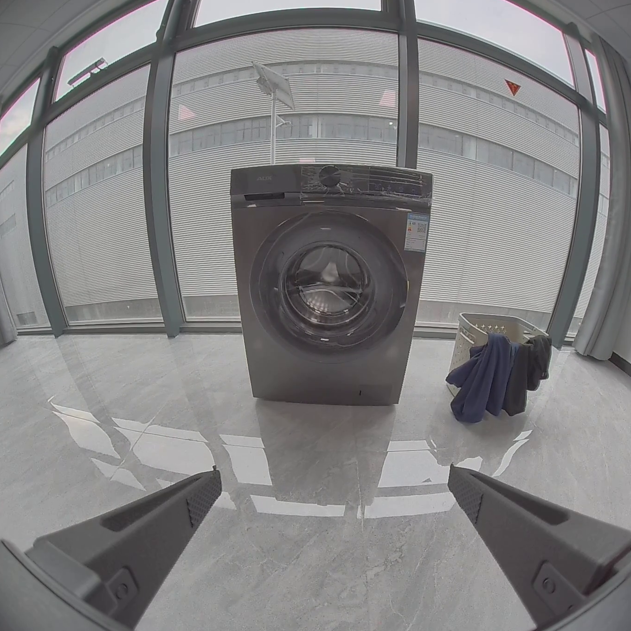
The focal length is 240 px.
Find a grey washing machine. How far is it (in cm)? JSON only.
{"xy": [328, 241], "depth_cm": 67.0}
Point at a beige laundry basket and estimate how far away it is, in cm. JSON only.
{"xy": [473, 328], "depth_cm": 84.1}
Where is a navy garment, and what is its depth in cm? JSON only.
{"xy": [483, 378], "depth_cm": 79.1}
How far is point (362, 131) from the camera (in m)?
1.056
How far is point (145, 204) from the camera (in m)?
1.093
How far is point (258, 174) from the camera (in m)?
0.576
